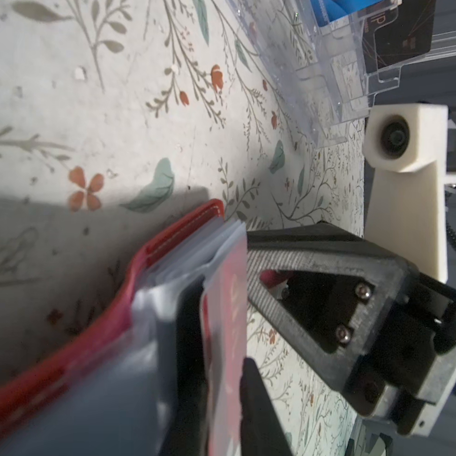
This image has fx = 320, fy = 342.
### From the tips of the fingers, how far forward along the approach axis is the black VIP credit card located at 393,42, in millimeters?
The black VIP credit card located at 393,42: 229 mm.

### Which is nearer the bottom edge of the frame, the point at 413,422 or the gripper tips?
The point at 413,422 is nearer the bottom of the frame than the gripper tips.

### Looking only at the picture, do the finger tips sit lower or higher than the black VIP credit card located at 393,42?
In the picture, the finger tips appear lower than the black VIP credit card located at 393,42.

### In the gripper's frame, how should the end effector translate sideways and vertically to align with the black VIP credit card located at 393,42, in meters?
To line the gripper up with the black VIP credit card located at 393,42 in its own frame, it should move 0.143 m right and 0.076 m up.

